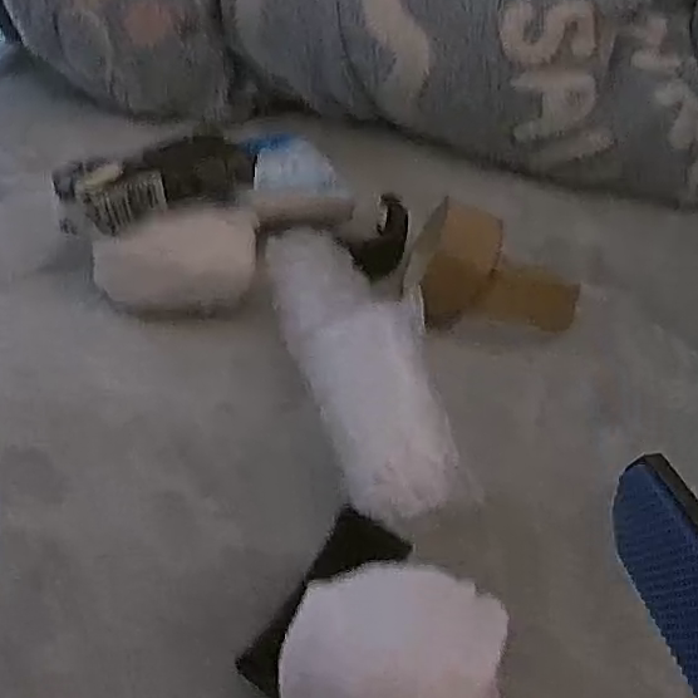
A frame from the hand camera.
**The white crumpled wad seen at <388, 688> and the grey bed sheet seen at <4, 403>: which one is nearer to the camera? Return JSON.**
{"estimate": "white crumpled wad"}

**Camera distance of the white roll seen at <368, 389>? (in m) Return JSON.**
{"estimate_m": 0.210}

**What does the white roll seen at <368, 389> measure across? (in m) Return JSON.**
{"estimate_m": 0.035}

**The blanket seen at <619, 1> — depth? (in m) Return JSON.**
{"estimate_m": 0.348}

